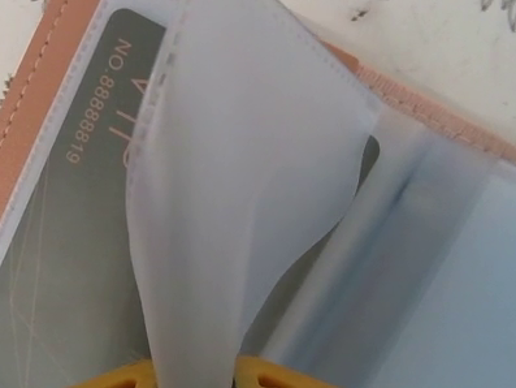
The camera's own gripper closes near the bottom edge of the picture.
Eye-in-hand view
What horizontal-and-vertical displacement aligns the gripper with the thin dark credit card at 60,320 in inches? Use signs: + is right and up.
[-1.1, 0.1]
